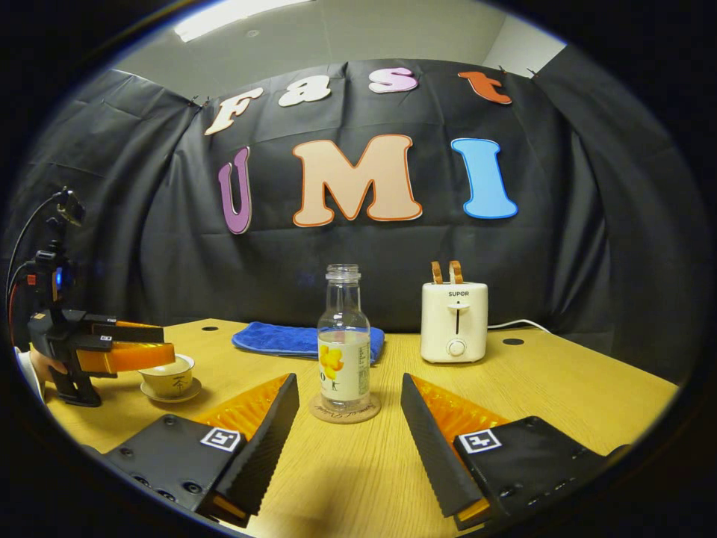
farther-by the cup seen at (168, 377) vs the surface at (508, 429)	13.1 cm
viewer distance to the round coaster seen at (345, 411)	23.2 cm
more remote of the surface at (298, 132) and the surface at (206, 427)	the surface at (298, 132)
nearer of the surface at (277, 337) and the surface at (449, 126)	the surface at (277, 337)
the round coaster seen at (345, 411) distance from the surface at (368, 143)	75.8 cm
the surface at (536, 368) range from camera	30.0 cm
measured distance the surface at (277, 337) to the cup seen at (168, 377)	29.3 cm
